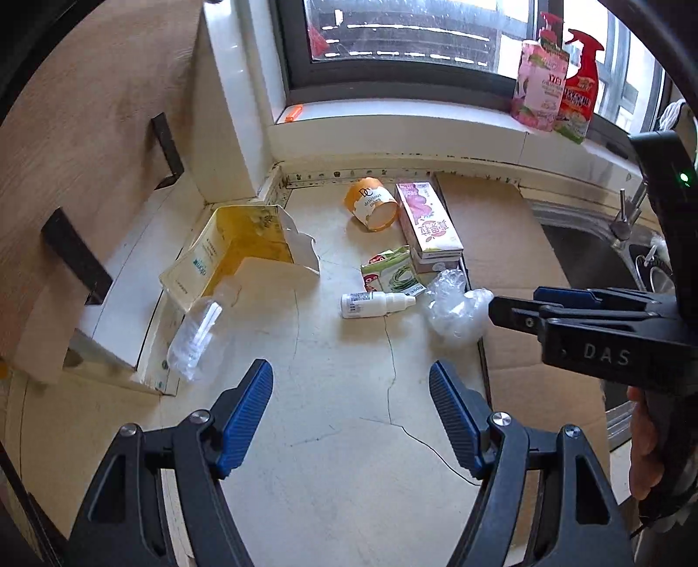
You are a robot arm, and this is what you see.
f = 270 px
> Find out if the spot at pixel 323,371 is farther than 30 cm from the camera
No
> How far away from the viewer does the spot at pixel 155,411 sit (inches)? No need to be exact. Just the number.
9
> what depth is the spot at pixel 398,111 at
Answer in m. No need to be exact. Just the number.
0.35
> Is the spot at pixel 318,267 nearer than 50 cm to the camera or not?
Yes
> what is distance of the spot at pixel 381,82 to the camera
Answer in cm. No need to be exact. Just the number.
39
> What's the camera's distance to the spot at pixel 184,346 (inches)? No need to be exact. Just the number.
9
